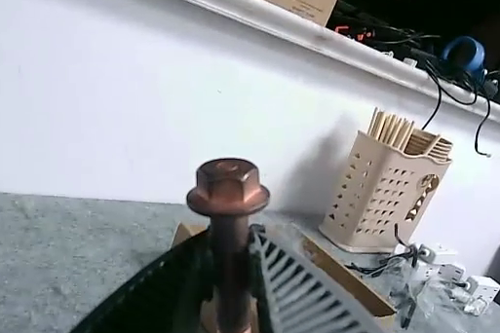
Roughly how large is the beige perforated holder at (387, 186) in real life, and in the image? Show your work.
Actual size ≈ 15.1 cm
Edge pixels: (362, 251), (402, 153)
Apparent size = √((402 − 362)² + (251 − 153)²) = 106 px
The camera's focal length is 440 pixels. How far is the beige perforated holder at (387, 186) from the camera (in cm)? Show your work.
Distance from the camera = focal length × actual size ÷ apparent size = 440 × 15.1 ÷ 106 = 62.7 cm
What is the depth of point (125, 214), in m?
0.49
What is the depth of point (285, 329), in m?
0.08
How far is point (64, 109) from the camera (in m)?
0.45
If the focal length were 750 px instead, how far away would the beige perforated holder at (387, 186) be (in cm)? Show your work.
Distance from the camera = focal length × actual size ÷ apparent size = 750 × 15.1 ÷ 106 = 106.8 cm
